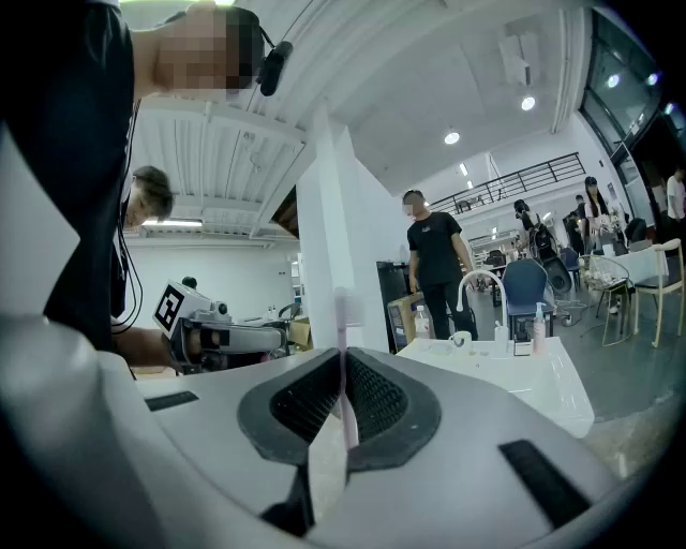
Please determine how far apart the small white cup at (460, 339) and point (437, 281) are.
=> 0.78 meters
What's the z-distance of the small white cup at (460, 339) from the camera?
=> 0.57 meters
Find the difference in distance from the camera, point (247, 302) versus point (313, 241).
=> 1.78 meters
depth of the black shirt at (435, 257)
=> 1.28 meters
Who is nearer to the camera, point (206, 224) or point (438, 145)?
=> Point (206, 224)
